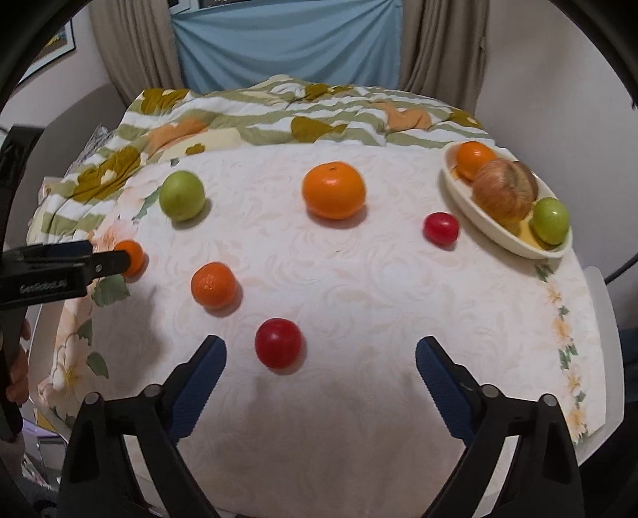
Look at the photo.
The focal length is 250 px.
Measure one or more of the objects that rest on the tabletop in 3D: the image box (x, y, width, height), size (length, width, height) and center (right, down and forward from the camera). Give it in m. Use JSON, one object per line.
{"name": "large orange fruit", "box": [191, 262, 47, 47], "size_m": [0.034, 0.029, 0.029], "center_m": [-0.077, 0.023, 0.173]}
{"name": "red tomato", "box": [423, 212, 36, 34], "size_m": [0.030, 0.025, 0.024], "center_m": [0.110, -0.026, 0.204]}

